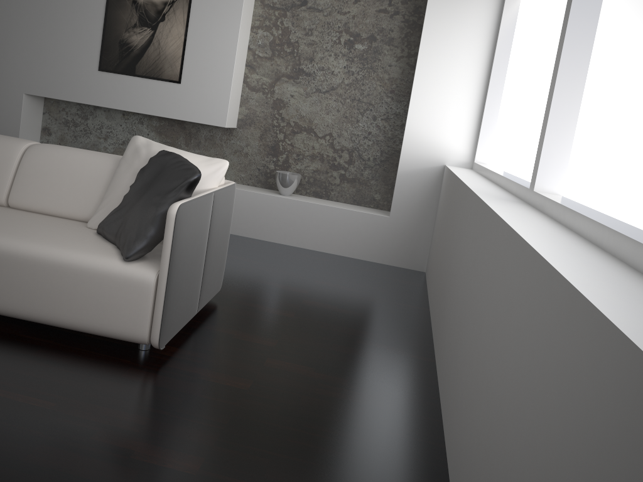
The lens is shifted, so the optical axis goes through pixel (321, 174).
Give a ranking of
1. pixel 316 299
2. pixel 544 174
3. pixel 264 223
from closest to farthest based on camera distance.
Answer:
pixel 544 174 < pixel 316 299 < pixel 264 223

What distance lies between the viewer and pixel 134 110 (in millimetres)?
4679

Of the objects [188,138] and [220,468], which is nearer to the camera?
[220,468]

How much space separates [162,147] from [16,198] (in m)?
0.81

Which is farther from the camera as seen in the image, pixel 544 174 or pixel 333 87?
pixel 333 87

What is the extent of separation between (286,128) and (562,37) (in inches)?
113

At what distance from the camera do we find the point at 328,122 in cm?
471

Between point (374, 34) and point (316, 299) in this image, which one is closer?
point (316, 299)

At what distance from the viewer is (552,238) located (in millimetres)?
1450

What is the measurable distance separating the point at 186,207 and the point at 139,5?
9.73 ft

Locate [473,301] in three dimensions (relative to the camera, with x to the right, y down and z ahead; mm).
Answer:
(532, 445, 1939)

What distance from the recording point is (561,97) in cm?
217

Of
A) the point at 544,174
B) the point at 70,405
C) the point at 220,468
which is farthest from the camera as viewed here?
the point at 544,174

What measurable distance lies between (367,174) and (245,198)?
1.05 metres

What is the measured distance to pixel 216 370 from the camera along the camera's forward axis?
2.26 meters

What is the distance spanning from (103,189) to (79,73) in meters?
2.34

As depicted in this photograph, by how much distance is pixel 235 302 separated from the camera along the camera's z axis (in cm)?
307

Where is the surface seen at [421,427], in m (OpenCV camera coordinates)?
(0.37, 0.95, 2.07)

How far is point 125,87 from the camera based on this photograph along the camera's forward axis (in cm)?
468

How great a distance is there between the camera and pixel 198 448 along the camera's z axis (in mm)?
1739

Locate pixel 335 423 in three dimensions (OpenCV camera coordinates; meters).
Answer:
(0.05, 0.90, 2.01)

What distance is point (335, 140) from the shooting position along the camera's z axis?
15.5 ft

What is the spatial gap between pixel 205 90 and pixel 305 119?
87cm
